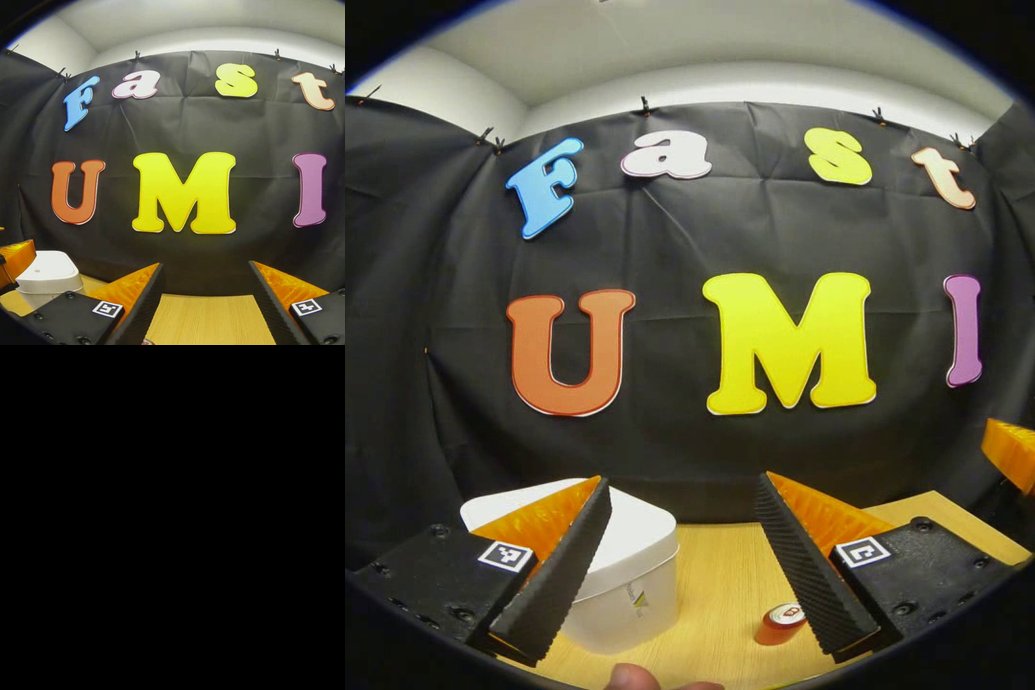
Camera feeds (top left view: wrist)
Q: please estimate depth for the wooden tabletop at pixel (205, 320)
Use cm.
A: 37.7 centimetres
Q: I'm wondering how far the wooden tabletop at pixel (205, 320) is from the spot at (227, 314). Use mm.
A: 86 millimetres
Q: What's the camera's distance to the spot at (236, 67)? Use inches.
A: 25.8 inches
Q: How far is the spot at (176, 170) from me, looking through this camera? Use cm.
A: 57.3 centimetres
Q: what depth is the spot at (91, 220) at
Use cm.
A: 59.7 centimetres
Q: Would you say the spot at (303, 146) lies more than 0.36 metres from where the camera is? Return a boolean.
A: True
